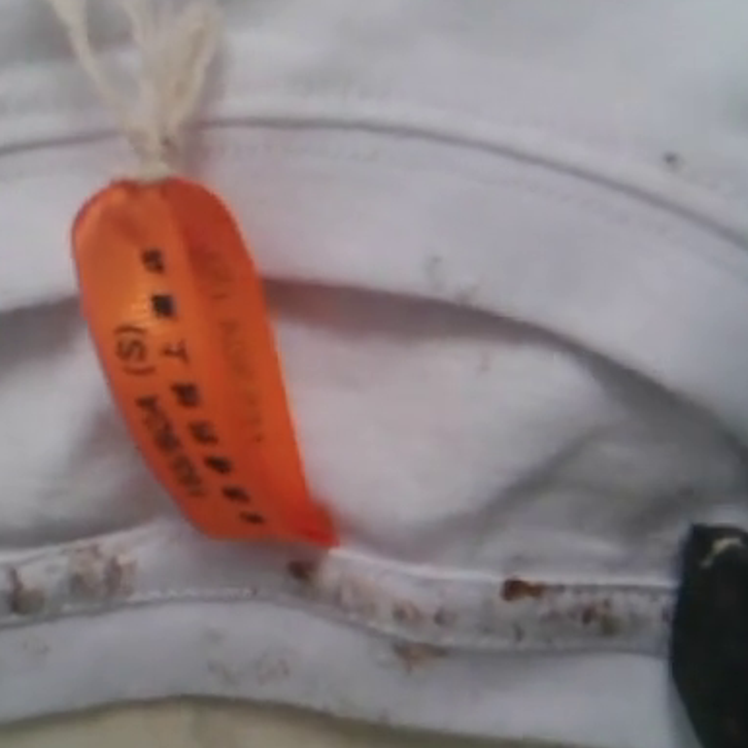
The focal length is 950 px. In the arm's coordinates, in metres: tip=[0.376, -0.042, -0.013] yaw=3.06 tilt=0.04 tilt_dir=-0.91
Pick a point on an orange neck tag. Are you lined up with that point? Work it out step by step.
Orange neck tag: at (173, 306)
Where the gripper would land: (314, 586)
Offset right in the image: about -0.014 m
Offset up in the image: about 0.041 m
Image right, in the arm's axes = (cos(yaw), sin(yaw)) = (cos(3.06), sin(3.06)) = (-0.997, 0.082)
Image up, in the arm's axes = (-sin(yaw), cos(yaw)) = (-0.082, -0.997)
Move = offset right * image right + offset up * image up = -0.014 * (-0.997, 0.082) + 0.041 * (-0.082, -0.997) = (0.011, -0.042) m
Goal = tip + move = (0.376, -0.042) + (0.011, -0.042) = (0.387, -0.084) m
Length of the move = sqrt(0.011^2 + (-0.042)^2) = 0.043 m
Lined up (within 0.02 m)? 0.043 >= 0.02, so no
